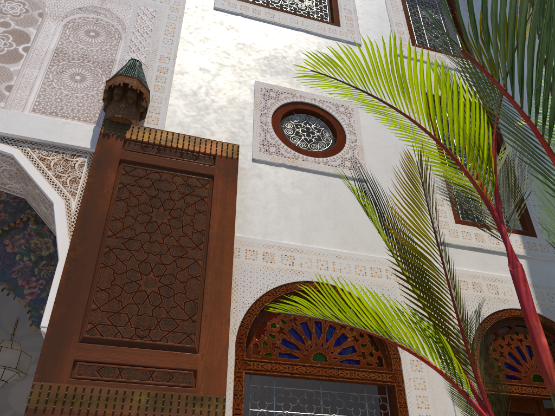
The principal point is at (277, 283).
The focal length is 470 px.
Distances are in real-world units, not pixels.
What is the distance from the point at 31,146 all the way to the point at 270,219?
3.26 feet

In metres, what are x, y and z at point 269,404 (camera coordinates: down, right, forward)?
(1.03, -0.07, 4.01)

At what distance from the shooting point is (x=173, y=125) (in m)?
2.15

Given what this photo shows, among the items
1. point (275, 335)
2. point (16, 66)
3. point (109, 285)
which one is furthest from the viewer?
point (16, 66)

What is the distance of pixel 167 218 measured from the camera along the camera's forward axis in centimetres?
181

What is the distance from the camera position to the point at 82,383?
4.68 ft

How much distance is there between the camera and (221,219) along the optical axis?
73.5 inches

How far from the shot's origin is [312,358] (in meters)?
1.77

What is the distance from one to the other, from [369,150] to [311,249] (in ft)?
2.47

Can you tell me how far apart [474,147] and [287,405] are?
299 cm

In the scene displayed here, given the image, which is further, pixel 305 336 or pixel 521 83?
pixel 305 336

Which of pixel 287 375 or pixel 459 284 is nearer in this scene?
pixel 287 375

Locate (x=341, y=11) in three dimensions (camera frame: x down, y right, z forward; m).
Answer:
(-1.72, 0.40, 3.00)

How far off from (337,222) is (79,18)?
163cm

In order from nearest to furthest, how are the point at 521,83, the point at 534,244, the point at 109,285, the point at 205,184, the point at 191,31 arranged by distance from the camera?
the point at 521,83 → the point at 109,285 → the point at 205,184 → the point at 534,244 → the point at 191,31

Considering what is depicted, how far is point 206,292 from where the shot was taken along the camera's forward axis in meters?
1.69

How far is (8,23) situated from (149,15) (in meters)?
0.68

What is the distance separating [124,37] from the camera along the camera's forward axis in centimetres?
235

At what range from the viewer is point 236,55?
99.1 inches

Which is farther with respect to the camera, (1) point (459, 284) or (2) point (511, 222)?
(2) point (511, 222)

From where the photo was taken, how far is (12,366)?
2728 millimetres

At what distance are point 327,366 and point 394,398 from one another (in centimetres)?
28

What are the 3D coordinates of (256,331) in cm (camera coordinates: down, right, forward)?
(18, -8, 176)
